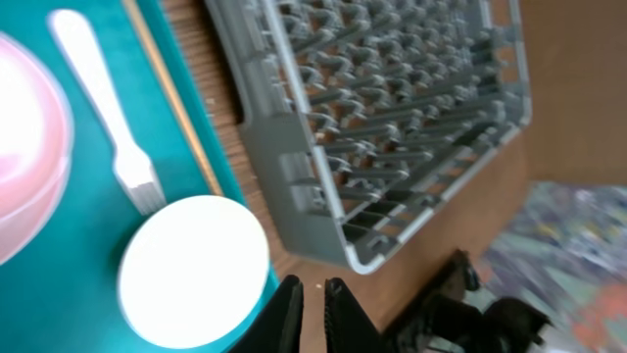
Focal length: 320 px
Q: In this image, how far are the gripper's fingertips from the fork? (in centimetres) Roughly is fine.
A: Looks like 26 centimetres.
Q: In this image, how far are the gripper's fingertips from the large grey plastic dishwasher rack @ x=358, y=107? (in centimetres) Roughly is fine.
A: Looks like 32 centimetres.
